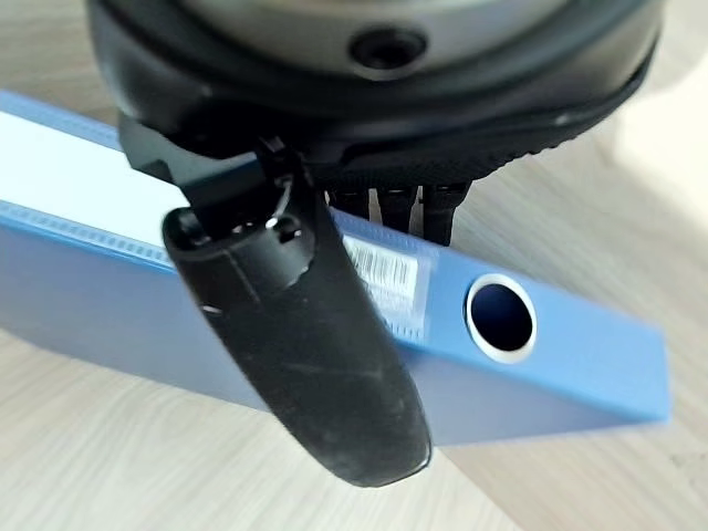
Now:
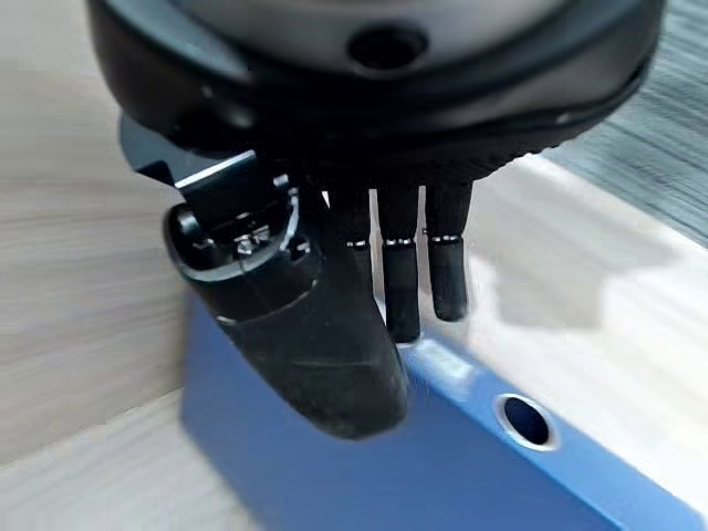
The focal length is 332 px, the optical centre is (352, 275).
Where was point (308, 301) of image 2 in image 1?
on the gripper
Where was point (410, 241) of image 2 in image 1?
moved
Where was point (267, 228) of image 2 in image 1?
moved
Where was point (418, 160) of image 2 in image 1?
on the gripper
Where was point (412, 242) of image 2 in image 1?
moved
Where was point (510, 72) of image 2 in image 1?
on the gripper
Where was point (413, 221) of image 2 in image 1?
moved
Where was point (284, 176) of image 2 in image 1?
moved
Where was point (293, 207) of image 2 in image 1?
moved
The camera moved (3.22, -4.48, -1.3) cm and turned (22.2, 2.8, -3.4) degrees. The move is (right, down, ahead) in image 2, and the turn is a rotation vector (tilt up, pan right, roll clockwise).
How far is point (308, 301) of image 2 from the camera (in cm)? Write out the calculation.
In image 1: it moves with the camera, so can't triangulate
Depth by eye ~ 6.0 cm
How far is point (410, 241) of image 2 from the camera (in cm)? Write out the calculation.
In image 1: it moved, so can't triangulate
Depth by eye ~ 13.5 cm
